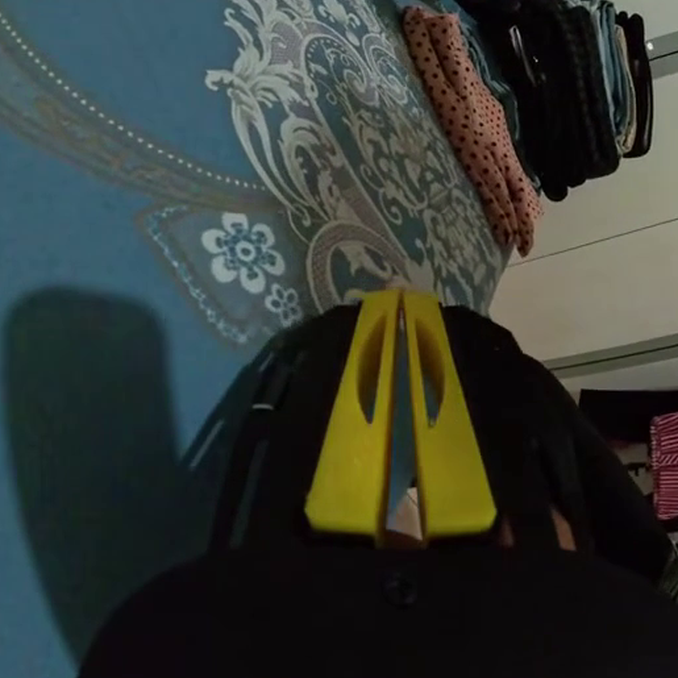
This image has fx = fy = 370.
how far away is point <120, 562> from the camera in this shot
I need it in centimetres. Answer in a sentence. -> In this image, the depth of point <120, 562> is roughly 11cm.
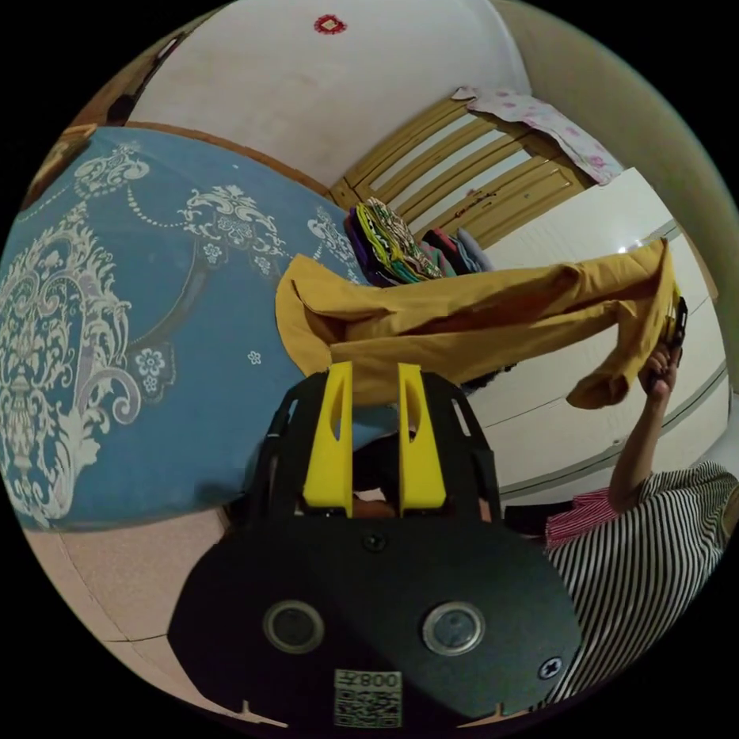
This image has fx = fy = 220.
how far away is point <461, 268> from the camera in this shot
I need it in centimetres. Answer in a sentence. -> In this image, the depth of point <461, 268> is roughly 121cm.
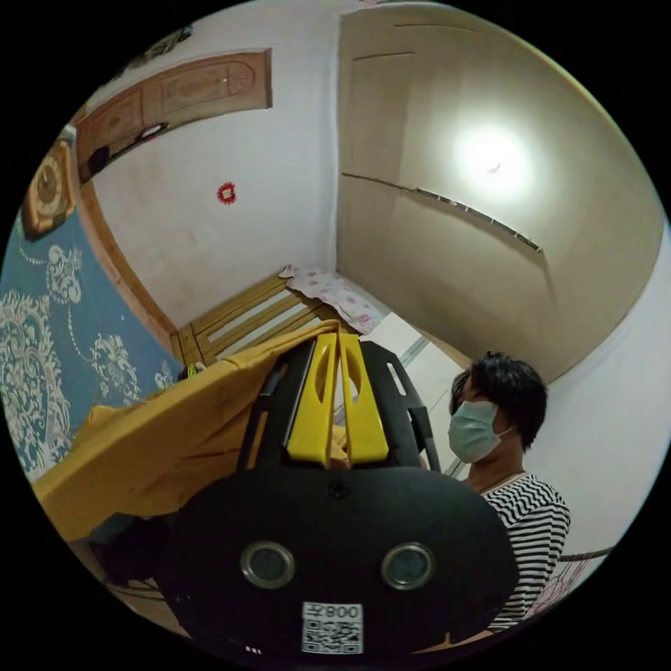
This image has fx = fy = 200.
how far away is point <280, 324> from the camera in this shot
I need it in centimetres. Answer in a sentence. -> In this image, the depth of point <280, 324> is roughly 277cm.
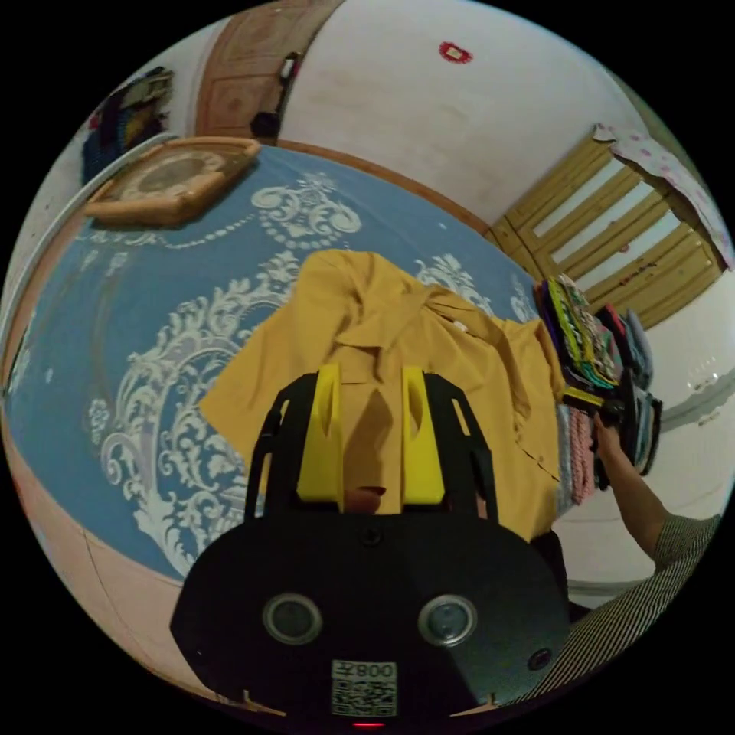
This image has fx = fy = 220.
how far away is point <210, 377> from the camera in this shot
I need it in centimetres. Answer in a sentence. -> In this image, the depth of point <210, 377> is roughly 25cm.
